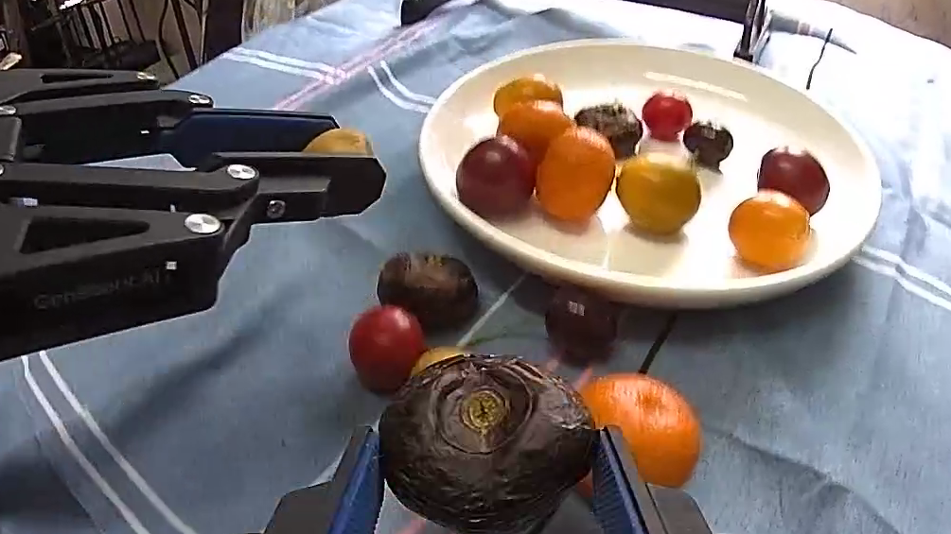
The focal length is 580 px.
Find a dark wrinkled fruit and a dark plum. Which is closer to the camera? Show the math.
Dark wrinkled fruit: pixel (486, 455), depth ≈ 11.2 cm
Dark plum: pixel (581, 319), depth ≈ 22.1 cm
Compare the depths: 11.2 < 22.1
Closer: dark wrinkled fruit
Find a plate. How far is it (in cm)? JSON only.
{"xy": [847, 227], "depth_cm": 24.5}
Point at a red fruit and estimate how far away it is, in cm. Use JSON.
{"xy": [386, 348], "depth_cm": 21.8}
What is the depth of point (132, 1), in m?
2.221
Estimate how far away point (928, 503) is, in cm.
16.5
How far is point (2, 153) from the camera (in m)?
0.098
